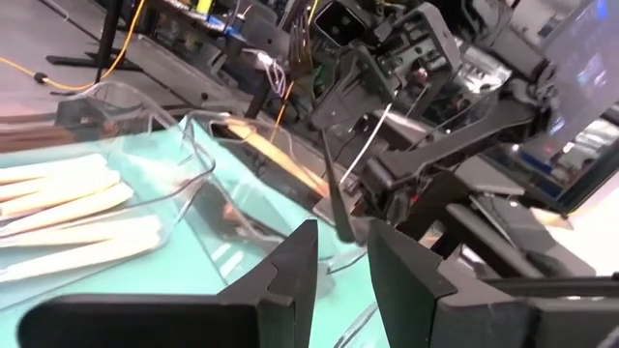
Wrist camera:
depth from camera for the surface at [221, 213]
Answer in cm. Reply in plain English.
The surface at [221, 213] lies at roughly 40.1 cm from the camera.
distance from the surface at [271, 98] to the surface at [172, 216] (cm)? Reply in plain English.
The estimated distance from the surface at [172, 216] to the surface at [271, 98] is 180.5 cm.
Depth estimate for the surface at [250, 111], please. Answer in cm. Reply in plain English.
The z-distance from the camera to the surface at [250, 111] is 218.4 cm.
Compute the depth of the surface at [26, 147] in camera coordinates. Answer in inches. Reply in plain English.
From the lens, the surface at [26, 147] is about 13.5 in away.
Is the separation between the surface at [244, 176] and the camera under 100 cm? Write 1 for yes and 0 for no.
1
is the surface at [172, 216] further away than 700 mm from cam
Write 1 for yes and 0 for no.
0
